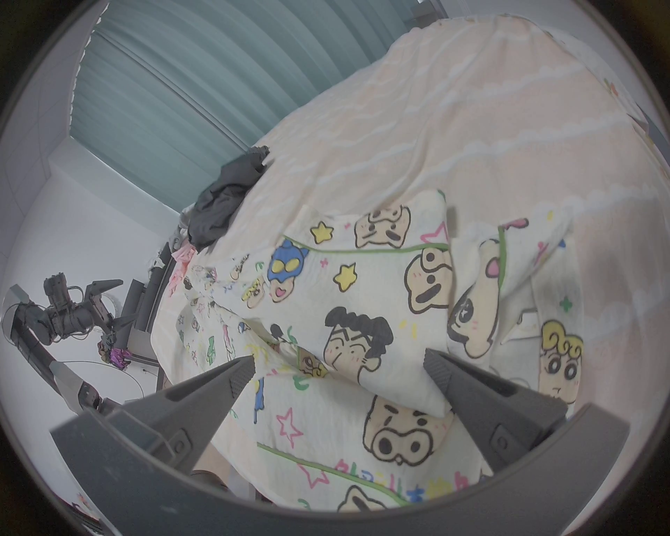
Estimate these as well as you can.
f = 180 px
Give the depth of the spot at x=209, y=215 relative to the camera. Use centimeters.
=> Approximately 41.5 cm.
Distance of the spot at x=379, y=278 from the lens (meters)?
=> Approximately 0.127 m.
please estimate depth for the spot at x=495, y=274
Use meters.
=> Approximately 0.088 m.
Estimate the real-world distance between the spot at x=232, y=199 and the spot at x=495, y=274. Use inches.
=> Approximately 21.8 in.
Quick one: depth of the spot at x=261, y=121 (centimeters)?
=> Approximately 117.2 cm.
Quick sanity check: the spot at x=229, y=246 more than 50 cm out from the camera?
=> No.
